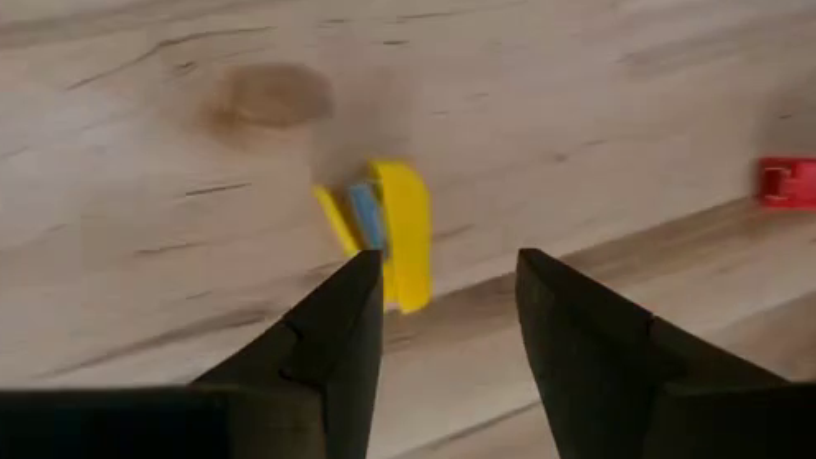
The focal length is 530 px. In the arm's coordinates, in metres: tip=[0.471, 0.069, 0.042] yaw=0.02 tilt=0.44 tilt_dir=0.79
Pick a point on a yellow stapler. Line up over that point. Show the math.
Yellow stapler: at (384, 231)
Where the gripper would land: (408, 241)
Error right in the image ≈ -0.006 m
Error up in the image ≈ 0.003 m
Image right, in the arm's axes = (cos(yaw), sin(yaw)) = (cos(0.02), sin(0.02)) = (1.000, 0.020)
Image up, in the arm's axes = (-sin(yaw), cos(yaw)) = (-0.020, 1.000)
Move = error right × image right + error up × image up = -0.006 × (1.000, 0.020) + 0.003 × (-0.020, 1.000) = (-0.006, 0.003) m
New position = tip + move = (0.471, 0.069) + (-0.006, 0.003) = (0.465, 0.072) m
Length of the move = √((-0.006)² + 0.003²) = 0.007 m
Lined up before the move (within 0.02 m)? 0.007 < 0.02, so yes
